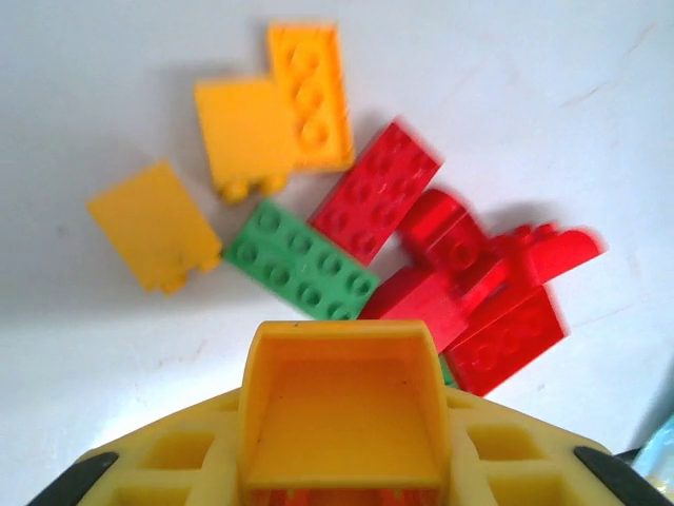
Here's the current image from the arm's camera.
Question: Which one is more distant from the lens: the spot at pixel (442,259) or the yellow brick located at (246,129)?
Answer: spot at pixel (442,259)

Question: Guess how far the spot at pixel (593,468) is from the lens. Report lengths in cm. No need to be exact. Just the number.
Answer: 6

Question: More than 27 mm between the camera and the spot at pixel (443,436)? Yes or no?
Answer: yes

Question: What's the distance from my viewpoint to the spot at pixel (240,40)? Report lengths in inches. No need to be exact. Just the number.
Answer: 7

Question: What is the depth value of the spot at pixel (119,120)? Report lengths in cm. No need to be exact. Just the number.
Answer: 17

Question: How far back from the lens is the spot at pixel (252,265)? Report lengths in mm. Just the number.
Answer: 167

